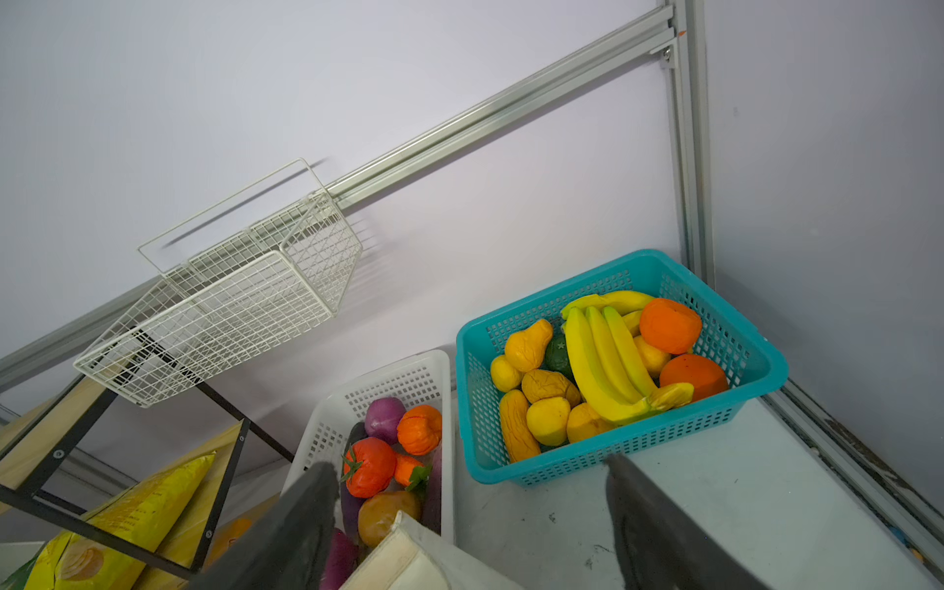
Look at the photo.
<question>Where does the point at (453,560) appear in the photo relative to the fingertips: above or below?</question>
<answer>Below.</answer>
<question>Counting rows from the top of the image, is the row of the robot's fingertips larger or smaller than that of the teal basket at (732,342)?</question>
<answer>Larger.</answer>
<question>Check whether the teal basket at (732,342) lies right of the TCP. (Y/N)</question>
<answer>Y.</answer>
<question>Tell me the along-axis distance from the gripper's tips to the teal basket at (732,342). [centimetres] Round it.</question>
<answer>25 cm.</answer>
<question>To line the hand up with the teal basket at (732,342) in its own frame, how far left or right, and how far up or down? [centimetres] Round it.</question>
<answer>31 cm right; 14 cm down.</answer>
